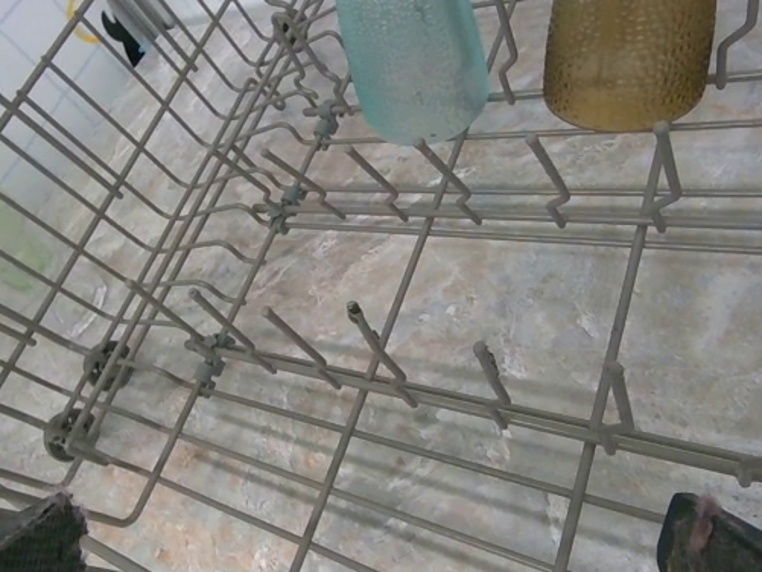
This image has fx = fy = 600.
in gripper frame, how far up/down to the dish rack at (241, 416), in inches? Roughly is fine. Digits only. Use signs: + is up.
-6
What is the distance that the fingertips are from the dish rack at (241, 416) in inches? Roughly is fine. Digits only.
11
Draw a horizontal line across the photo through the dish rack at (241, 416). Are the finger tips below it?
yes
